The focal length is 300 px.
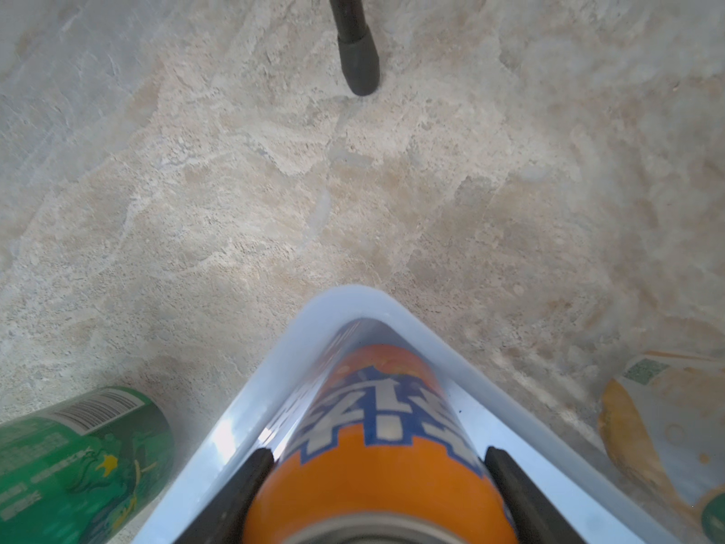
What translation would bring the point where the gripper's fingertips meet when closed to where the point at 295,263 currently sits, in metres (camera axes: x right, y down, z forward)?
(-0.042, -0.059, 0.079)

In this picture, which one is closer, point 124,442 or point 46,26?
point 124,442

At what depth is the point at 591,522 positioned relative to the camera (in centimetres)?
14.9

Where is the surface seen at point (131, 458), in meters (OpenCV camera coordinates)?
(-0.112, 0.085, 0.151)

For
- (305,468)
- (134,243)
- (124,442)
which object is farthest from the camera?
(134,243)

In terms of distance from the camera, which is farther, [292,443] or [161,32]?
[161,32]

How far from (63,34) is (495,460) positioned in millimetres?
287

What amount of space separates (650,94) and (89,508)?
31.8 cm

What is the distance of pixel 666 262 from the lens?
5.99 inches

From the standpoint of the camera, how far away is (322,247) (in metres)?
0.170

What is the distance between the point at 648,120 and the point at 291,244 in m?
0.198

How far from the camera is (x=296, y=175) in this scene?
6.78 inches

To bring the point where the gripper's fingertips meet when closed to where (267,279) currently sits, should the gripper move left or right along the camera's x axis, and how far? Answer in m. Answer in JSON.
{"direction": "left", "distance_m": 0.058}

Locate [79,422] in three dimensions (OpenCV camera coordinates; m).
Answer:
(-0.131, 0.065, 0.146)

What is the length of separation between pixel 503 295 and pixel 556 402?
0.061 metres

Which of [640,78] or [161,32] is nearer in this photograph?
[640,78]

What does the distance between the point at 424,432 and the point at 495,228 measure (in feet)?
0.406

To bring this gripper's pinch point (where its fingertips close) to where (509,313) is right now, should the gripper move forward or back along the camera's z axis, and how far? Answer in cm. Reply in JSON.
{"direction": "forward", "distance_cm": 6.7}

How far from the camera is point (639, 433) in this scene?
122mm

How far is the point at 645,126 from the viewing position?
0.507 ft

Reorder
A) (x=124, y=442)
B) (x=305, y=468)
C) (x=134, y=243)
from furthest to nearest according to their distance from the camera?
(x=134, y=243) > (x=124, y=442) > (x=305, y=468)

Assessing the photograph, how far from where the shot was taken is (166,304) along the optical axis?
0.179 m

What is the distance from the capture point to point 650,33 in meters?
0.156

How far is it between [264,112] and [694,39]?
227mm

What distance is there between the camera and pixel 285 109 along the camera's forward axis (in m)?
0.173

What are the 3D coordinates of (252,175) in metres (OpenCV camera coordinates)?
(-0.061, -0.049, 0.175)

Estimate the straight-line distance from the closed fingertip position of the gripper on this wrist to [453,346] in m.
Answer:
0.084
